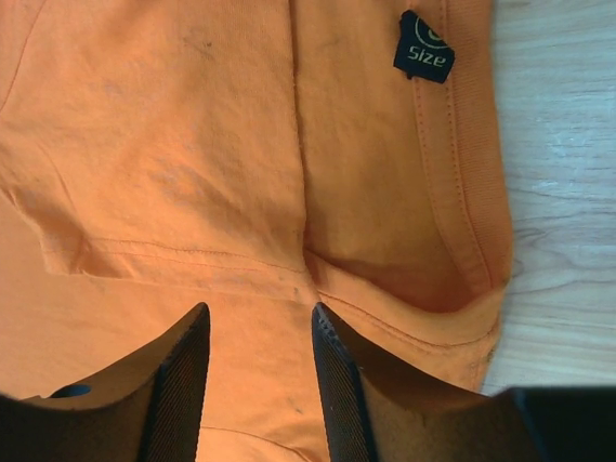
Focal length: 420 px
Input: When the orange cloth located at (237, 156) is moved to the small dark label, does it go right or left in the photo?
Output: right
Input: If the orange cloth located at (237, 156) were slid to the small dark label, which way would it move in the image, down or up?
Output: up
